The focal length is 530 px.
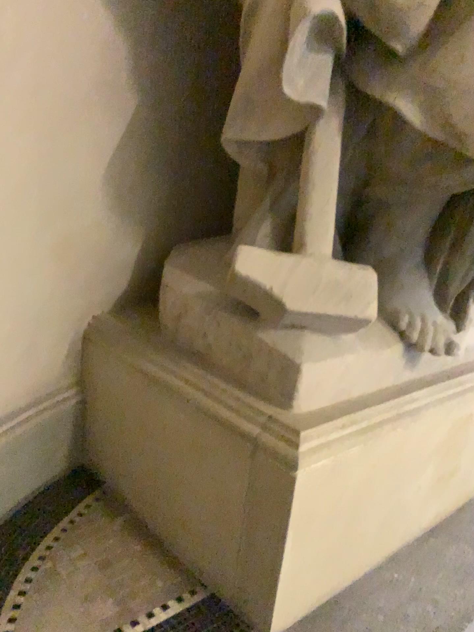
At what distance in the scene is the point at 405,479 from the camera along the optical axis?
4.98 ft

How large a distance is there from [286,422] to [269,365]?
0.47 feet

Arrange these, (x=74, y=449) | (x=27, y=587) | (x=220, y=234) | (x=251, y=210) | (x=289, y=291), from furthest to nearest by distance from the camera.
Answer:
(x=220, y=234) → (x=74, y=449) → (x=251, y=210) → (x=27, y=587) → (x=289, y=291)

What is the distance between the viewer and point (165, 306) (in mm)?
1619

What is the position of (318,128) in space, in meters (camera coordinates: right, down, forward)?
(0.21, -0.48, 1.37)

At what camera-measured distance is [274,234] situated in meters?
1.61

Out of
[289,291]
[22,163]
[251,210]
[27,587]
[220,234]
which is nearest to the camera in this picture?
[289,291]

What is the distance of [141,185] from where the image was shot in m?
1.86

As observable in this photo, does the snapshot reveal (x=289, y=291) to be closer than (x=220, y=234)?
Yes

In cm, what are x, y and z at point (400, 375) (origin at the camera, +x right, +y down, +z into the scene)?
(46, 17, 150)

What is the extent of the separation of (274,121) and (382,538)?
1.21m

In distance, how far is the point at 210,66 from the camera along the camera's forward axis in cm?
200

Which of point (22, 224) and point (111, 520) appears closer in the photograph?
point (22, 224)

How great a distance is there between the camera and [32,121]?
140 cm

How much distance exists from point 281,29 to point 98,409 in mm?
1247

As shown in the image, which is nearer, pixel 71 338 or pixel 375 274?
pixel 375 274

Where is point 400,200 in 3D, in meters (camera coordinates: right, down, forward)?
(0.44, -0.31, 1.46)

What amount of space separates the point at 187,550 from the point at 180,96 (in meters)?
1.50

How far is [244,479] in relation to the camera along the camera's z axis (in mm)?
1237

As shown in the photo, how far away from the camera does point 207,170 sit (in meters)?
2.12

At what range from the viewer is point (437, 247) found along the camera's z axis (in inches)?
59.4

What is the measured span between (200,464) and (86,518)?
46 cm

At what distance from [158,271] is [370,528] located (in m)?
1.16
